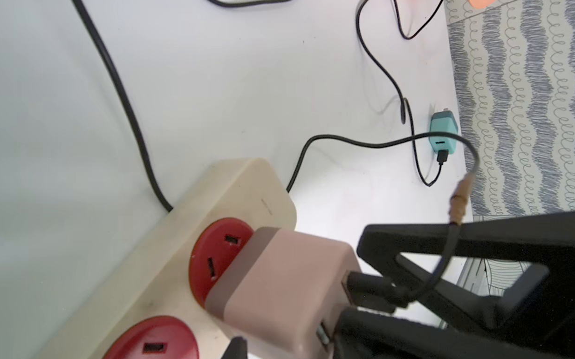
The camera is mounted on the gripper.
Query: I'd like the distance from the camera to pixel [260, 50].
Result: Around 19.3 centimetres.
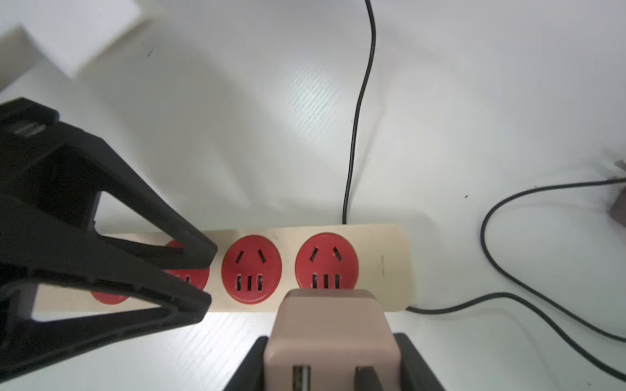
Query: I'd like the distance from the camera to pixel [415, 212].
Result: Around 18.8 centimetres.
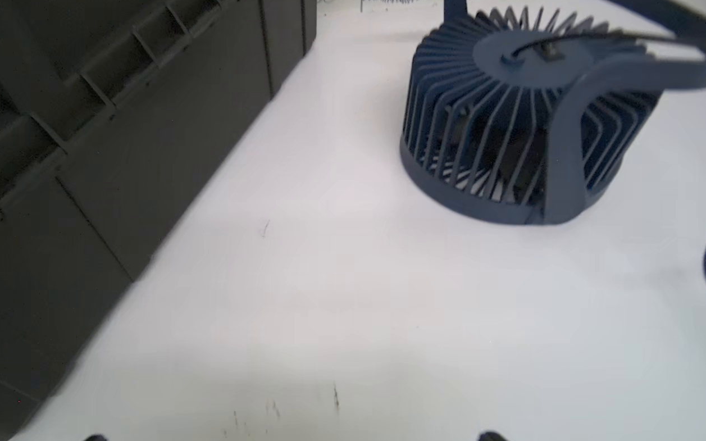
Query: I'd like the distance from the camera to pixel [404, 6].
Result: Around 42.9 centimetres.
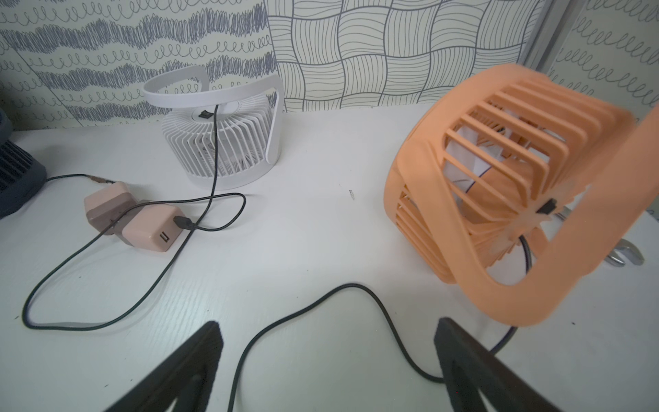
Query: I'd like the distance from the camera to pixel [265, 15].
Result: Around 36.4 centimetres.
